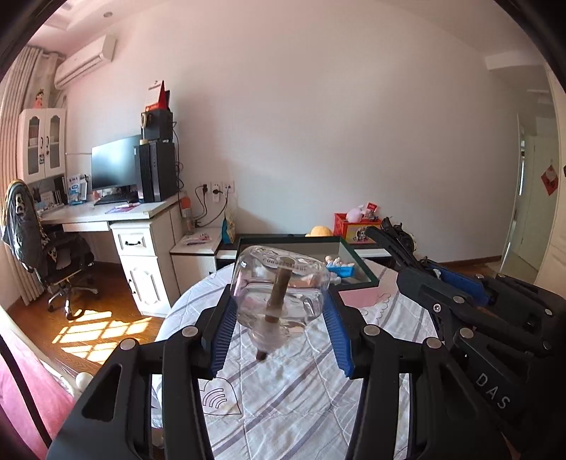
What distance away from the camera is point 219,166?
4.718ft

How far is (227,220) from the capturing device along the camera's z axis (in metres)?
1.39

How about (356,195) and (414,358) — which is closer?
(414,358)

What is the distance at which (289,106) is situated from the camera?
1.32 metres

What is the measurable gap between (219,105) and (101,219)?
1070 millimetres

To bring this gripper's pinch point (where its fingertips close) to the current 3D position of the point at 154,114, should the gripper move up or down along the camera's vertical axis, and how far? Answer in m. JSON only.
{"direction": "up", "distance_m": 0.764}

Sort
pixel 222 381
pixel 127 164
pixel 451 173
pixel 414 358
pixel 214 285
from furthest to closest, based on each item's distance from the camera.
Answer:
1. pixel 451 173
2. pixel 127 164
3. pixel 214 285
4. pixel 222 381
5. pixel 414 358

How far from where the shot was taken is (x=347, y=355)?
0.230ft

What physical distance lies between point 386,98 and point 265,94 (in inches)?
36.33

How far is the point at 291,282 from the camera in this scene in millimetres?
108

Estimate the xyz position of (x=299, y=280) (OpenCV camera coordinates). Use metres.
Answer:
(0.011, 0.024, 0.110)

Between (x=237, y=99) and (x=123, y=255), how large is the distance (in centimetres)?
125.2

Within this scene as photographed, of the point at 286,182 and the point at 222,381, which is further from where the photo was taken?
the point at 286,182

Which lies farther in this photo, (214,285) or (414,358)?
(214,285)

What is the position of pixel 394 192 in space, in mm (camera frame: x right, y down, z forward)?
(933, -324, 1549)

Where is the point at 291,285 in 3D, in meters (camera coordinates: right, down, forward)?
(0.006, 0.026, 0.107)

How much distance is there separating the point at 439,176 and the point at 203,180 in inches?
77.95

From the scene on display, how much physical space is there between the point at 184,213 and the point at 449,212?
230.1 centimetres

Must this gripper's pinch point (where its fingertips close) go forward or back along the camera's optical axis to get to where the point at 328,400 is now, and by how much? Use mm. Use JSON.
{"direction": "forward", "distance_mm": 82}

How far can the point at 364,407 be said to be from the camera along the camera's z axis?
4.3cm

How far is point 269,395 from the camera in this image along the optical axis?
0.22 m

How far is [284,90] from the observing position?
4.200ft

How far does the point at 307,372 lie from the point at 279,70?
5.414ft

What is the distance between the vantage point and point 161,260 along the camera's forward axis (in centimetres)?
112.0

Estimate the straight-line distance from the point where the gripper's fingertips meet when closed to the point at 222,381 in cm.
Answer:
21.0

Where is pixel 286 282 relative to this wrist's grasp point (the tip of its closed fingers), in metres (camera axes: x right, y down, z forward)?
(0.004, -0.010, -0.025)

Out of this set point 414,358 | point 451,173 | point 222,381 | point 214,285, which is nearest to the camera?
point 414,358
